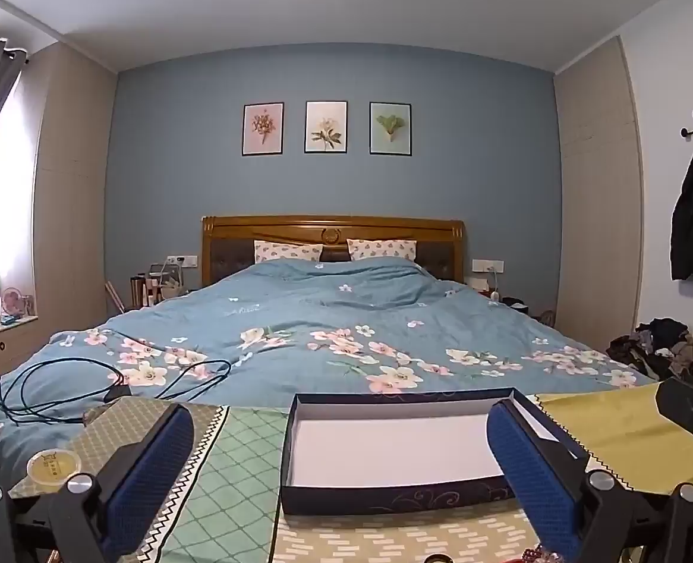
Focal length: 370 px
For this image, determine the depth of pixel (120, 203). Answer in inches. 98.4 inches
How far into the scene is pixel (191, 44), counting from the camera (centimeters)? 219.5 centimeters
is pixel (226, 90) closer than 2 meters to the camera nope
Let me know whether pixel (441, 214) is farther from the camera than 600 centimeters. nope
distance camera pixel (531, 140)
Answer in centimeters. 245.9 centimeters
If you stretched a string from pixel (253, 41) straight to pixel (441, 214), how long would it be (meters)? 1.950 meters
